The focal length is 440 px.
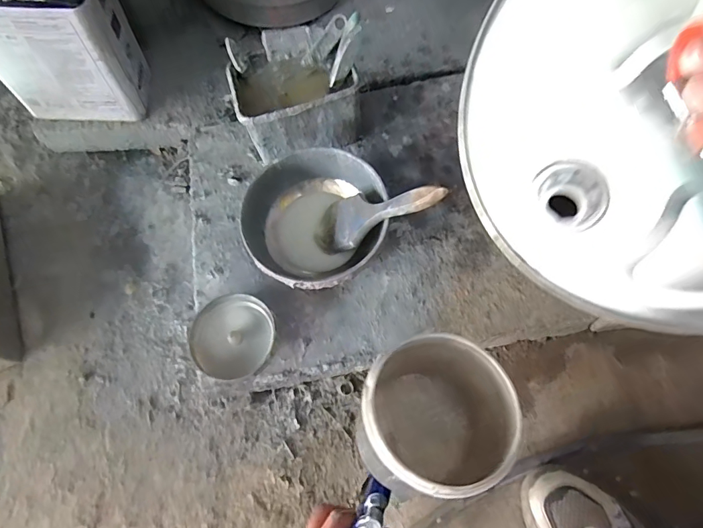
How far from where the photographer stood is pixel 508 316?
0.534 metres

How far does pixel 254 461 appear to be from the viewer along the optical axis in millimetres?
561

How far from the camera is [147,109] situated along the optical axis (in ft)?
2.179

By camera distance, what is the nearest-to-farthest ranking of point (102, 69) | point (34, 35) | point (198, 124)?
1. point (34, 35)
2. point (102, 69)
3. point (198, 124)

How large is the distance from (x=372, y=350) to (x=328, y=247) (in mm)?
135

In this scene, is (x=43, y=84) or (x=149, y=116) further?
(x=149, y=116)

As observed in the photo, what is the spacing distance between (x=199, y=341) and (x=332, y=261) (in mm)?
185

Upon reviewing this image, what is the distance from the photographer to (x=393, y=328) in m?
0.533

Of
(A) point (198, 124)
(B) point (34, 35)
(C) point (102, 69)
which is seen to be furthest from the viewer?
(A) point (198, 124)

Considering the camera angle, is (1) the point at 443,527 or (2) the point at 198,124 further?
(2) the point at 198,124

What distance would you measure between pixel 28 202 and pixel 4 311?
0.181 m

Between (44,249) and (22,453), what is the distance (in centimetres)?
28.3

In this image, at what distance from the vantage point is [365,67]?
2.246 feet

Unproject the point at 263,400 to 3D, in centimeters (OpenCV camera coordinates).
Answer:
(-11.7, 18.0, 58.0)

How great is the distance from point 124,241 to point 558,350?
0.630 m

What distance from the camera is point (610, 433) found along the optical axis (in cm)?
52.8

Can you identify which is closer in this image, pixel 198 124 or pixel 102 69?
pixel 102 69

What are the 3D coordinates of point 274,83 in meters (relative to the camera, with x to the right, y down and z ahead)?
(-0.096, -0.223, 0.548)

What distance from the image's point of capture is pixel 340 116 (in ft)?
1.854

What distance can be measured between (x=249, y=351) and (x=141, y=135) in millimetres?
387

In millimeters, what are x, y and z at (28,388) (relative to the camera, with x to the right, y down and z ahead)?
(-433, 166, 586)

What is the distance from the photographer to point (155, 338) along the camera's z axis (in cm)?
61.2

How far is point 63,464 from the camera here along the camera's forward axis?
553mm
